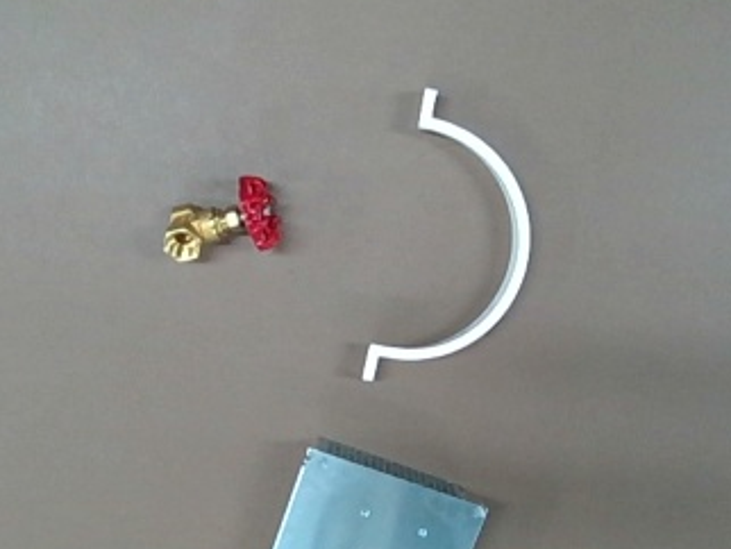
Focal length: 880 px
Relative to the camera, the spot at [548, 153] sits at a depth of 24.2 in.
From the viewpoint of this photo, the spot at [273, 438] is 24.6 in away.
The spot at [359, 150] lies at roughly 24.2 in from the camera.
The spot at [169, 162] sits 24.1 in from the camera.
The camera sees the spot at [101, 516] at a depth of 24.7 in.
